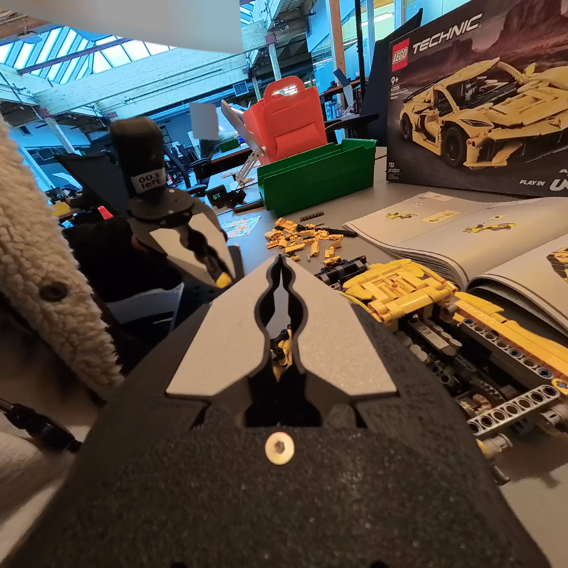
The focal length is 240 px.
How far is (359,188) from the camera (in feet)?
2.005

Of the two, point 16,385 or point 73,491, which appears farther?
point 16,385

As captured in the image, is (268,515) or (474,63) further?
(474,63)

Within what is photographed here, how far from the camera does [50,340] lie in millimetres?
188

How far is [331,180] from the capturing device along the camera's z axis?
58.3 centimetres

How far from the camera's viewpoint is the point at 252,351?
76mm

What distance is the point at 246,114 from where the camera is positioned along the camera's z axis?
3.623 feet

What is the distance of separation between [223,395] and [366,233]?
0.406 m

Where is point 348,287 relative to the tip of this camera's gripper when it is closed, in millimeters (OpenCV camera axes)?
(58, 18, 58)

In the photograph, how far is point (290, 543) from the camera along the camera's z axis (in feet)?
0.125

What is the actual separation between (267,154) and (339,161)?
620 mm

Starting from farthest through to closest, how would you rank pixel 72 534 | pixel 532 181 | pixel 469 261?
pixel 532 181, pixel 469 261, pixel 72 534

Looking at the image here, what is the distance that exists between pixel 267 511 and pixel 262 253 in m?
0.442

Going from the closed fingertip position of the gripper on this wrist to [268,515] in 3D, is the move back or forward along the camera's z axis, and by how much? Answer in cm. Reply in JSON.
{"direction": "back", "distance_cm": 11.1}

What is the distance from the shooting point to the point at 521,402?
0.133 meters

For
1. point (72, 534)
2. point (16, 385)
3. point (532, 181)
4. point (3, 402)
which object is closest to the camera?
point (72, 534)

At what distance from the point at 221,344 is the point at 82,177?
1.195 m

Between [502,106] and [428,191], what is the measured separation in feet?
0.500

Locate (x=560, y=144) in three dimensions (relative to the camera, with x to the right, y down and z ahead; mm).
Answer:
(369, -186, 318)

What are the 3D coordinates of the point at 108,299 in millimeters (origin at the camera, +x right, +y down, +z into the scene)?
(-301, 27, 409)

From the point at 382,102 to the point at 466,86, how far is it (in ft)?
3.369

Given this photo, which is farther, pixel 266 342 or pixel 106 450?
pixel 266 342

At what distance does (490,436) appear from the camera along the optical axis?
12.7cm

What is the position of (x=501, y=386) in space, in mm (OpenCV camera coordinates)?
(152, 71, 167)

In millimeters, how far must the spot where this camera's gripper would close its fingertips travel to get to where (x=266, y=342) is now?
81

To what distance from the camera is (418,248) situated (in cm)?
31.0

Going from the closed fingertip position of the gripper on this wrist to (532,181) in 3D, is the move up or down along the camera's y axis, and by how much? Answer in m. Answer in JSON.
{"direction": "up", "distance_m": 0.139}
